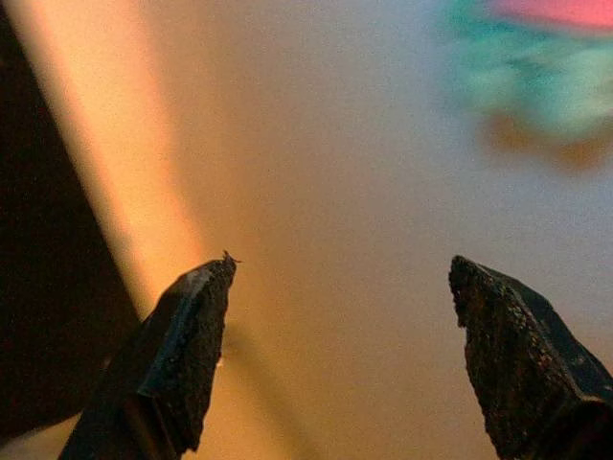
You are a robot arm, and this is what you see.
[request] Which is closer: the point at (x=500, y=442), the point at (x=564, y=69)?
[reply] the point at (x=500, y=442)
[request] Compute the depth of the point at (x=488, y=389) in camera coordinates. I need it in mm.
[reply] about 92 millimetres
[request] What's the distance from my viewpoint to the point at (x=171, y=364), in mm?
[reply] about 70 millimetres
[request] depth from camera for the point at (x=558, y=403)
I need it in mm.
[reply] about 68 millimetres
